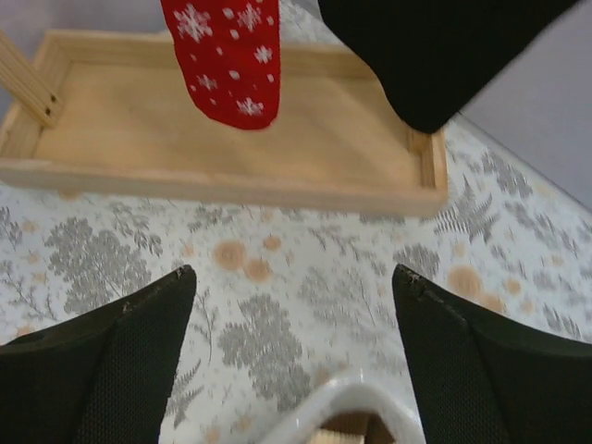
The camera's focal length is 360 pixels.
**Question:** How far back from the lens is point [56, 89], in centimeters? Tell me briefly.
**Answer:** From where the picture was taken, point [56, 89] is about 53.5 cm away.

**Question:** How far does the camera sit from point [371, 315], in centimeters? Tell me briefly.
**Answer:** The distance from the camera to point [371, 315] is 42.3 cm.

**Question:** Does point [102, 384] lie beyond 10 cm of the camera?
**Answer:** no

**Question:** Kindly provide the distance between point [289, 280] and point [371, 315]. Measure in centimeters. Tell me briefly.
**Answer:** The direct distance between point [289, 280] and point [371, 315] works out to 10.4 cm.

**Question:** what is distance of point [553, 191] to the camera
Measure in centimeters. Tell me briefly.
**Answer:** Relative to the camera, point [553, 191] sits at a depth of 48.5 cm.

